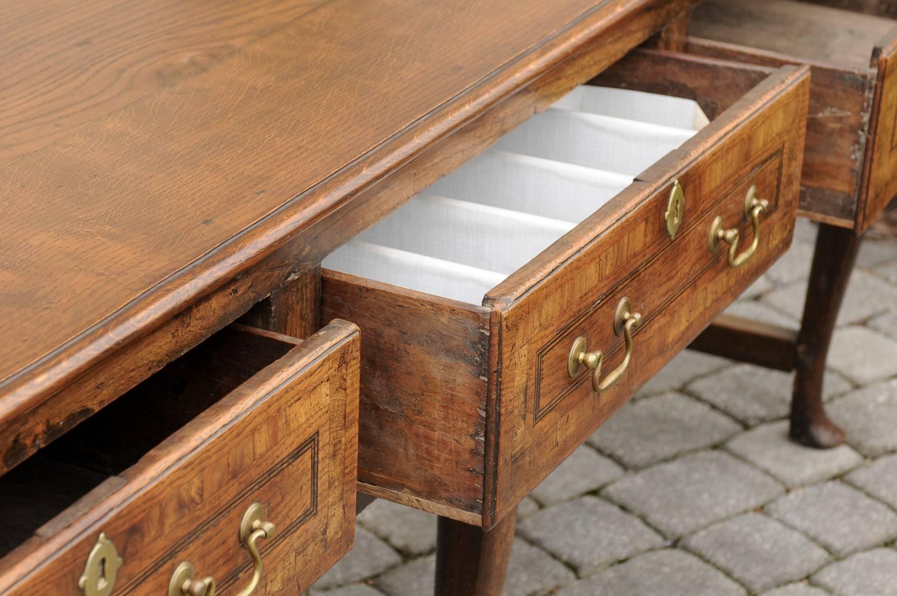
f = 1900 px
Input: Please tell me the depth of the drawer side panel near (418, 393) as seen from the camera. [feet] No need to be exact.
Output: about 5 feet
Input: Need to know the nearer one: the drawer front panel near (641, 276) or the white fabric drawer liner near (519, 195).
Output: the drawer front panel
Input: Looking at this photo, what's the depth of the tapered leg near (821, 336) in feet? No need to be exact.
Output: about 8 feet
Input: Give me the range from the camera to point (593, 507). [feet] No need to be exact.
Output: about 8 feet
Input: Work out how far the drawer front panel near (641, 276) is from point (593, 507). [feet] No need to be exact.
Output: about 3 feet
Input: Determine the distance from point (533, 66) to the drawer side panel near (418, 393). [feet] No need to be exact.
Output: about 1 foot
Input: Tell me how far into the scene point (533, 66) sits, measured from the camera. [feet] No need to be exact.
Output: about 6 feet
